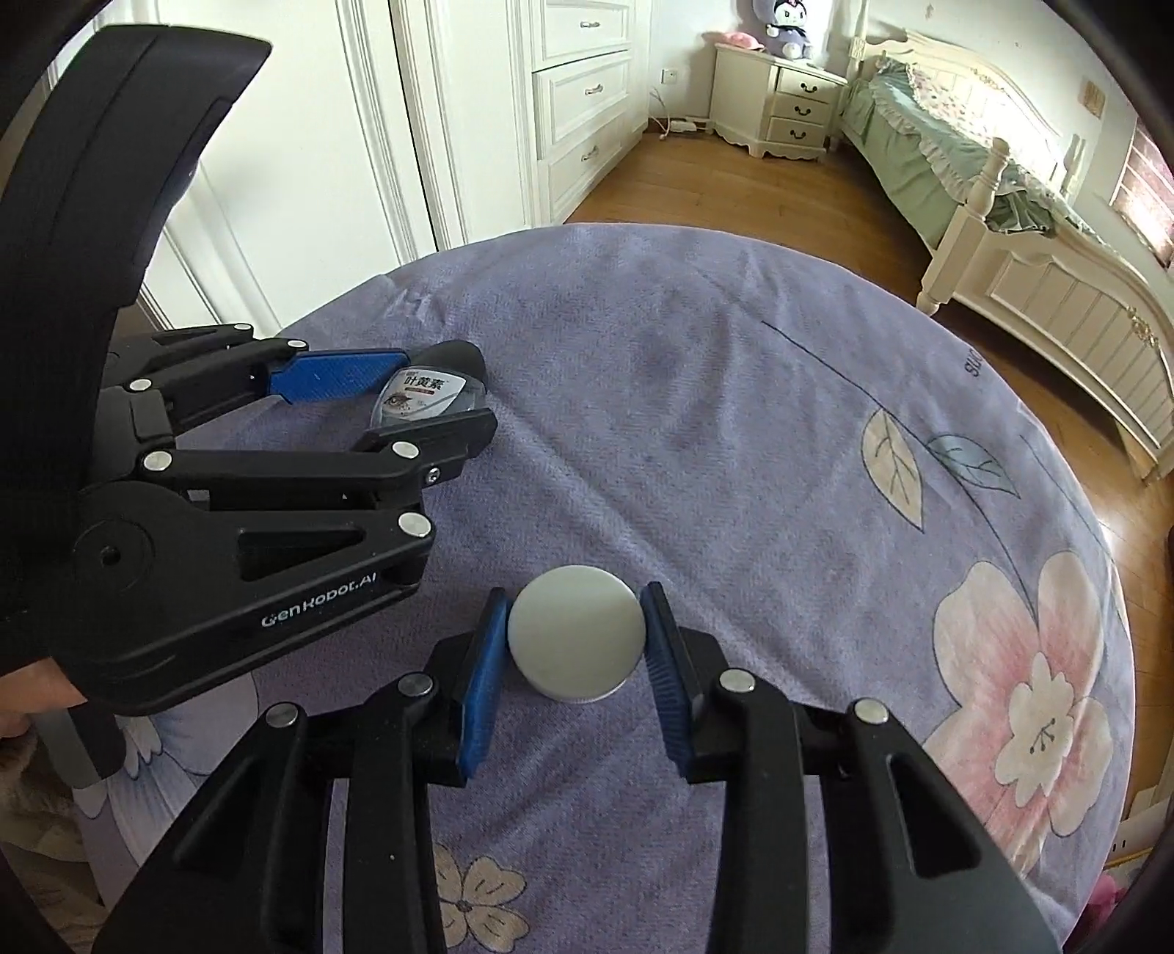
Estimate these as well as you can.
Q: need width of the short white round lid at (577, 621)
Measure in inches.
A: 1.3 in
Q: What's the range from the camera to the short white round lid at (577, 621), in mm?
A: 103 mm
